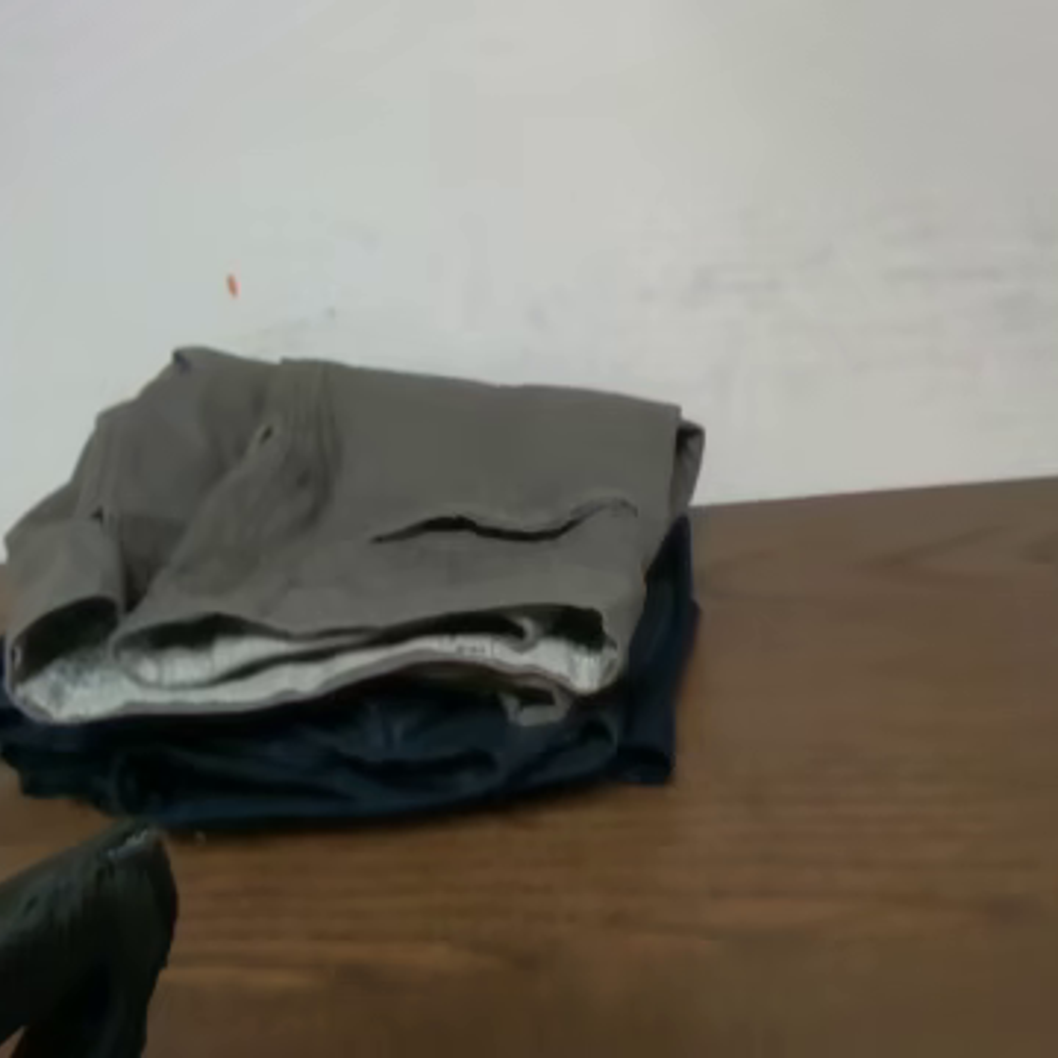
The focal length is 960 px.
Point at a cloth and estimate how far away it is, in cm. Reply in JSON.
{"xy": [318, 527], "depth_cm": 43.4}
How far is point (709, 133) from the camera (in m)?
0.540
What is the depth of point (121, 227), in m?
0.545
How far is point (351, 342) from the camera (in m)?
0.580
